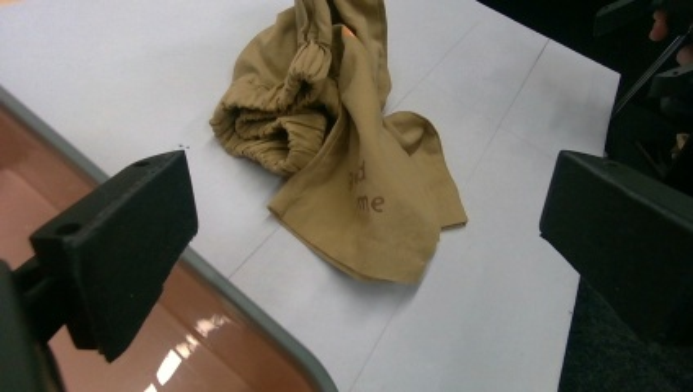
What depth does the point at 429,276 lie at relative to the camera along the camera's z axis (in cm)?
24.1

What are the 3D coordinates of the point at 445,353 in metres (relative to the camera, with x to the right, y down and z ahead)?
(0.060, 0.095, 0.214)

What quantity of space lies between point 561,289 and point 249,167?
248 mm

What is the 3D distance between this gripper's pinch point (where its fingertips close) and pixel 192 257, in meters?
0.064

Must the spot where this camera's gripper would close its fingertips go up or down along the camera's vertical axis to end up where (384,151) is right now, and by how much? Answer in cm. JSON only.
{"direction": "up", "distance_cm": 2.4}

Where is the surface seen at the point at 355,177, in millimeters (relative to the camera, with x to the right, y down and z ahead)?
(6, -12, 233)

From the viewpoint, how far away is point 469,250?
0.263 meters

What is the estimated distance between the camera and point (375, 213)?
20.3cm

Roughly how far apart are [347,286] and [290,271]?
1.46 inches

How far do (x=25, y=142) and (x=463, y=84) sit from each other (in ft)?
1.211

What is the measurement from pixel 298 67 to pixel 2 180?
0.186m

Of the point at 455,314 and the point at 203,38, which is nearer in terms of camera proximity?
the point at 455,314

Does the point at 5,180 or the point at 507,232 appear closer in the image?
the point at 5,180

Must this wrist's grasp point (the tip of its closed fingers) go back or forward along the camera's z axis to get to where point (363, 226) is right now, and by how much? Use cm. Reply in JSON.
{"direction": "forward", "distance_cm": 10.3}

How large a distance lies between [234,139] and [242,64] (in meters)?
0.066

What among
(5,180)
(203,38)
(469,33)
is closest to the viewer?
(5,180)

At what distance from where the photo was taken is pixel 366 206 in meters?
0.208

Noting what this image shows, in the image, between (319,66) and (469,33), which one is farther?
(469,33)

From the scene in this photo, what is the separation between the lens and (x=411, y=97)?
0.351 metres

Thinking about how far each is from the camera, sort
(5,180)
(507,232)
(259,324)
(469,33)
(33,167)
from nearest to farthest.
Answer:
(259,324) → (33,167) → (5,180) → (507,232) → (469,33)

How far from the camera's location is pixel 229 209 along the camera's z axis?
0.769 ft

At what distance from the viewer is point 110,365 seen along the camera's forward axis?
6.73 inches

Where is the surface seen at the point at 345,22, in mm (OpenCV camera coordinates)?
(-1, -132, 268)

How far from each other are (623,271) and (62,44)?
0.380 m

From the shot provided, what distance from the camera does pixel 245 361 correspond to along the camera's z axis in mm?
152

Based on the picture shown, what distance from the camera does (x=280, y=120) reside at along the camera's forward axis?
0.233 m

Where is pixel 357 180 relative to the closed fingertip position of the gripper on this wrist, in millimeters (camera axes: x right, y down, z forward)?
(2, -5, 116)
